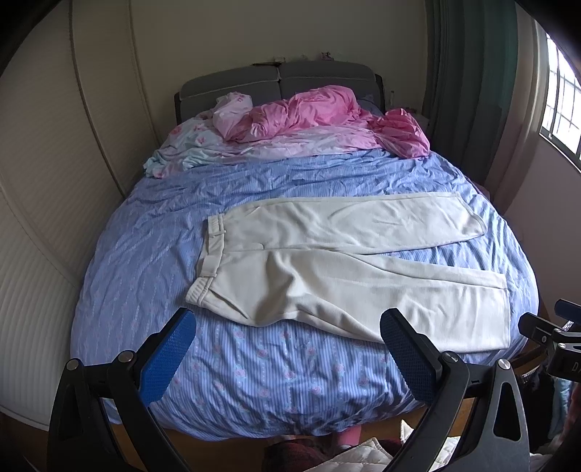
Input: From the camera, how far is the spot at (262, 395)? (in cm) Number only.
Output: 38.7
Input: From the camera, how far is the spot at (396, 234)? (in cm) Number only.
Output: 60.8
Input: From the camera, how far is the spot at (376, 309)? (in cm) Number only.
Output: 47.5
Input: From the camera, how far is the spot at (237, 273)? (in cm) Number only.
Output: 54.4
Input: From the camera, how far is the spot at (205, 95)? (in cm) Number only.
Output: 151.3
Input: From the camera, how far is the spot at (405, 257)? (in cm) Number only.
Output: 55.5
